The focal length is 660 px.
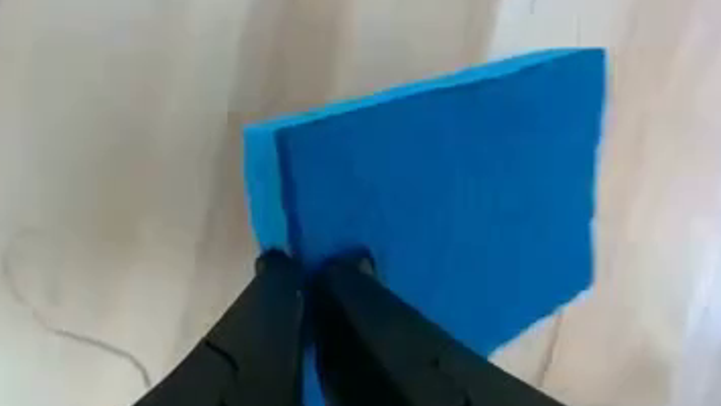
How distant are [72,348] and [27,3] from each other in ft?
0.317

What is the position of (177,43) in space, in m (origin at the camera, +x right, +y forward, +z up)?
(-0.051, 0.178, 0.044)

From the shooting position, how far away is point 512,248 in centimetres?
14.2

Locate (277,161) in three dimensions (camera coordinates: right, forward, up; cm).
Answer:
(-1.4, 10.8, 0.7)

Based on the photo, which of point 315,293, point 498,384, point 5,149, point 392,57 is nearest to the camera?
point 498,384

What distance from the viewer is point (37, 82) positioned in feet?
0.551

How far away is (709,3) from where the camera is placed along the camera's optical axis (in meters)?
0.226

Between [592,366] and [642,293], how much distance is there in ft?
0.095

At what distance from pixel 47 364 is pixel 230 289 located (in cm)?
5.6

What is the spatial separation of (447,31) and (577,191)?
0.073 metres

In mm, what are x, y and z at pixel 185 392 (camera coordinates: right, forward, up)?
(-17, 63, -18)

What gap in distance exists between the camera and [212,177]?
0.186m

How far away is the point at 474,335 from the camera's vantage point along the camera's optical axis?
0.450 ft

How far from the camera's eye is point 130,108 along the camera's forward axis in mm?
176

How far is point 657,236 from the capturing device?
0.231 m

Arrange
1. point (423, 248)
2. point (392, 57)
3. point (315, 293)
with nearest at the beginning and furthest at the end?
point (315, 293) → point (423, 248) → point (392, 57)

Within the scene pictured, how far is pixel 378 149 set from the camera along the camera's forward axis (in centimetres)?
12.0

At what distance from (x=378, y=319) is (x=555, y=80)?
0.083 meters

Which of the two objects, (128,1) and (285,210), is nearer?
(285,210)

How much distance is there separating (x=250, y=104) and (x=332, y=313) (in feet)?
0.358

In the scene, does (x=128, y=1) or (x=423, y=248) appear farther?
(x=128, y=1)

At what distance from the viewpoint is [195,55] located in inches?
7.09

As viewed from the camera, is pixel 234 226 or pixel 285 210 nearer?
pixel 285 210
